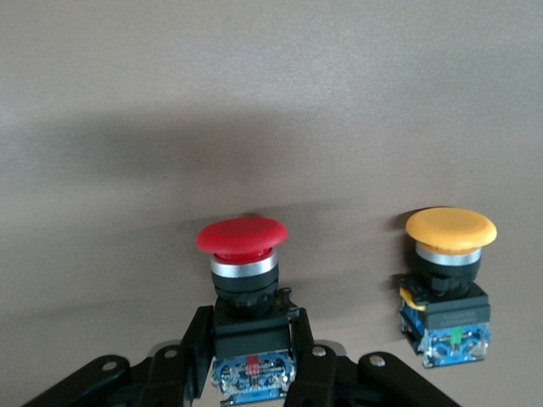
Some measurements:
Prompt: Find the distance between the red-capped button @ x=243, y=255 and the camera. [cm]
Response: 13.6

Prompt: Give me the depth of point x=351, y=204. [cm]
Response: 17.0

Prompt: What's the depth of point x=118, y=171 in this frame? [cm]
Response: 15.6

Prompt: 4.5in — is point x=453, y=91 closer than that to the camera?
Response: no

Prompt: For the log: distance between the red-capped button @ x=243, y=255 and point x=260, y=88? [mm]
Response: 76

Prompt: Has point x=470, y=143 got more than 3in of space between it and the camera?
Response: yes

